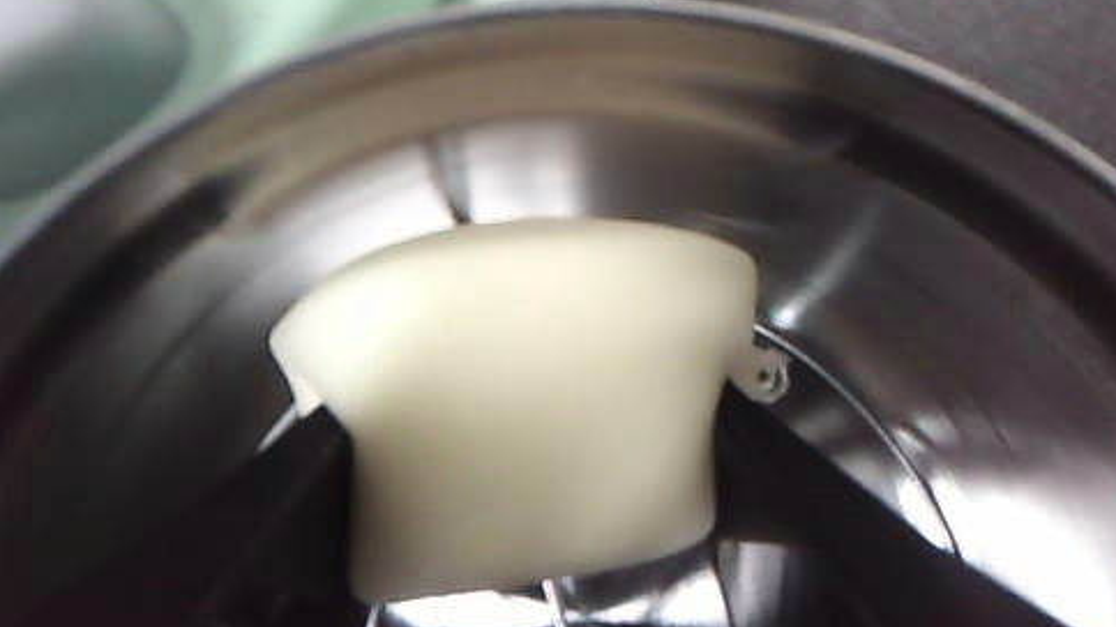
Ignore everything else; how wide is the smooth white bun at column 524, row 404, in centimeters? Around 4.4 centimeters
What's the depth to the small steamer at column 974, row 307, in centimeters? Around 10.8 centimeters
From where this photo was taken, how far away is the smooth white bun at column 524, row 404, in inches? Around 3.9 inches
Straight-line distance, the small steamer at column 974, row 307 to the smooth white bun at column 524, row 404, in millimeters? Around 48 millimeters
